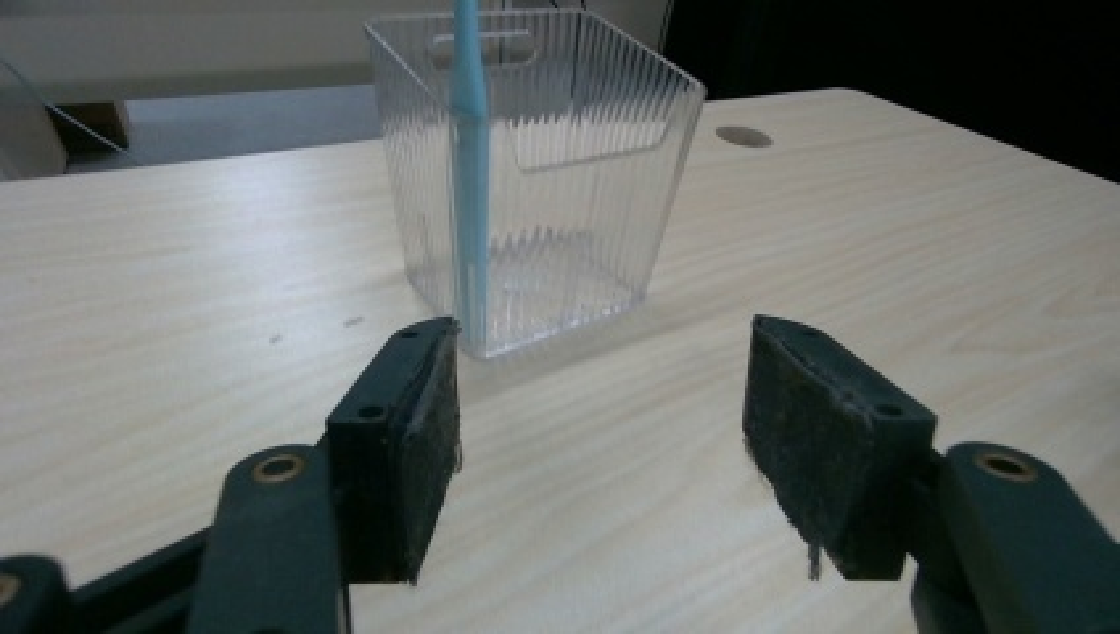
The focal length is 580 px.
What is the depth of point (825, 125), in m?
0.534
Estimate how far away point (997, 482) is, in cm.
6.1
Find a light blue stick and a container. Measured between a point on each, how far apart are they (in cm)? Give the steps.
Light blue stick: pixel (468, 80), depth ≈ 16.9 cm
Container: pixel (593, 104), depth ≈ 28.1 cm
Offset in the image plane ≈ 5.5 cm
Depth offset = 28.1 - 16.9 = 11.2 cm
Straight-line distance = √(offset in the image plane² + depth offset²) = √(5.5² + 11.2²) = 12.5 cm
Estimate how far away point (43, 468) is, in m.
0.183
